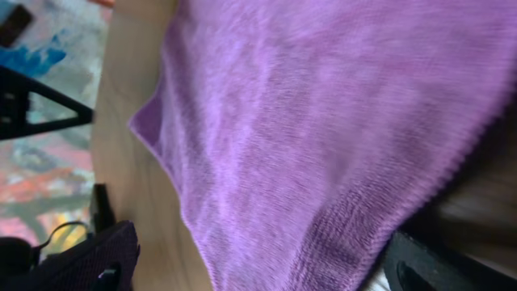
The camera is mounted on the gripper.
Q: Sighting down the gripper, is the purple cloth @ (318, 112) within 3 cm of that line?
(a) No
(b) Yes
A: a
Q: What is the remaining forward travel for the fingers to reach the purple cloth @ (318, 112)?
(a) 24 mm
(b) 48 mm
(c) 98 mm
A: b
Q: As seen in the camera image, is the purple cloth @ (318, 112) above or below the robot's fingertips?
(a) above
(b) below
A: a
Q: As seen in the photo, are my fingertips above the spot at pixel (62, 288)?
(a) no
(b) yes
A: b
